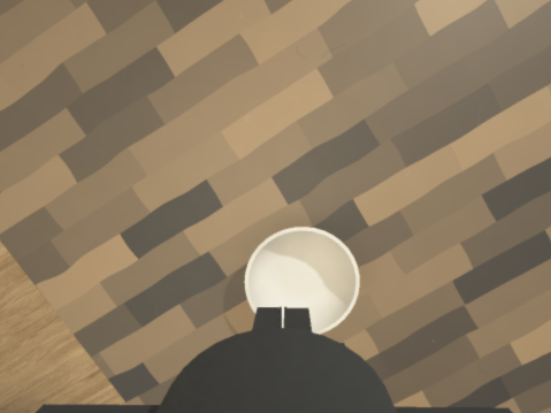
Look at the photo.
> The bowl seen at (304,276) is how far from pixel (51,326) in millimetres? Leave out the unit.
1333
> Identify the one closer to the camera: pixel (51,326) or the bowl seen at (304,276).
bowl seen at (304,276)
> From this vantage point, how far off is pixel (475,181) in millimetres? Leave out the unit.
263
> In this picture, how far from the camera is pixel (82,186) in millimetres? Leave out the unit.
284
> At what distance from the camera does pixel (178,130) appear in millimetres? Leave out the unit.
273
> Determine the distance from pixel (87,90) to pixel (82,186). Answer in millimetres. Leave out the unit.
83
> Under 100 millimeters from the camera, pixel (87,90)? (yes/no)
no
> Is it more than 400 millimeters from the camera to pixel (272,146)? (yes/no)
no
